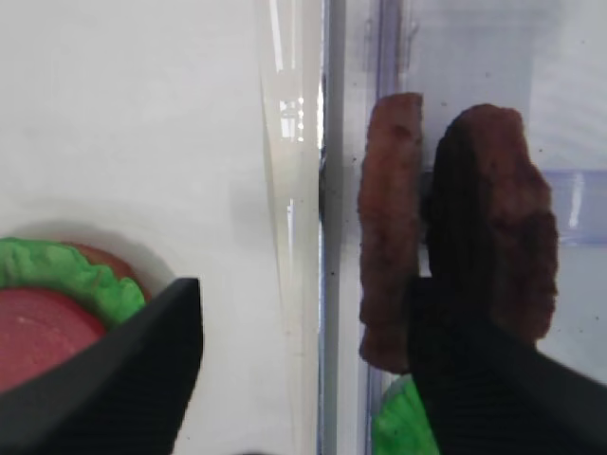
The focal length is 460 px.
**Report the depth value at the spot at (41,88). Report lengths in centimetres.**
around 20.4 centimetres

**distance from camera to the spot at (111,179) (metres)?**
around 0.213 metres

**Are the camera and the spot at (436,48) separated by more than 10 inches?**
no

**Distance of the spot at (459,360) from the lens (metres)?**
around 0.089 metres

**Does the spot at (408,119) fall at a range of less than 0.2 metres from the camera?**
yes

